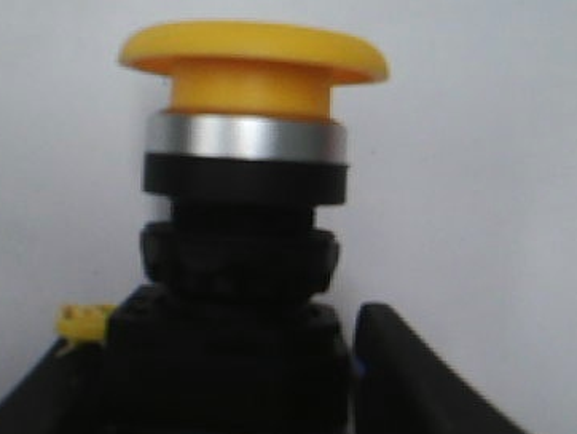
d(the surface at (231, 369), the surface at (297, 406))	0.9 cm
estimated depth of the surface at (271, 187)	9.9 cm
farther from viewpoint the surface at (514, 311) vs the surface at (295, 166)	the surface at (514, 311)
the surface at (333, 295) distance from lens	15.8 cm
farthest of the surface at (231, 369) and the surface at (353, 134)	the surface at (353, 134)
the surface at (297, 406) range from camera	9.7 cm
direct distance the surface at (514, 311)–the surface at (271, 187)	8.3 cm
